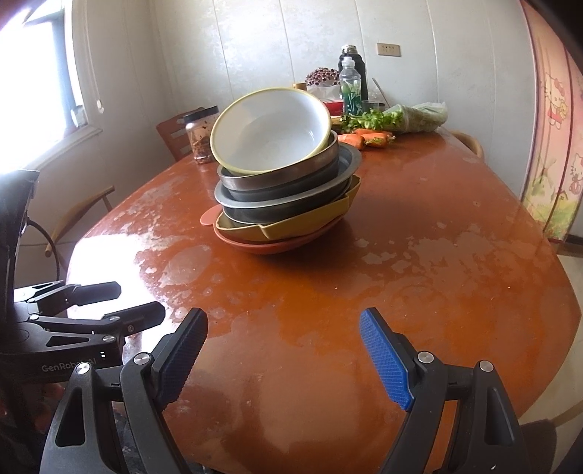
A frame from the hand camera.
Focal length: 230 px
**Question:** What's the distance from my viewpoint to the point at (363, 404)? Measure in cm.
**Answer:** about 10.4cm

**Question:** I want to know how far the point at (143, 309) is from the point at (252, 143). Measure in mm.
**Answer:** about 177mm

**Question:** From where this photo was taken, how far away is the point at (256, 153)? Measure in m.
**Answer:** about 0.207m

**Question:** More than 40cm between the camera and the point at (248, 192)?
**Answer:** no

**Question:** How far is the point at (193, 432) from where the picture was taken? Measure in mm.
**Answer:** about 95mm

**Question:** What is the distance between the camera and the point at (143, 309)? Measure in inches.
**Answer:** about 5.2in

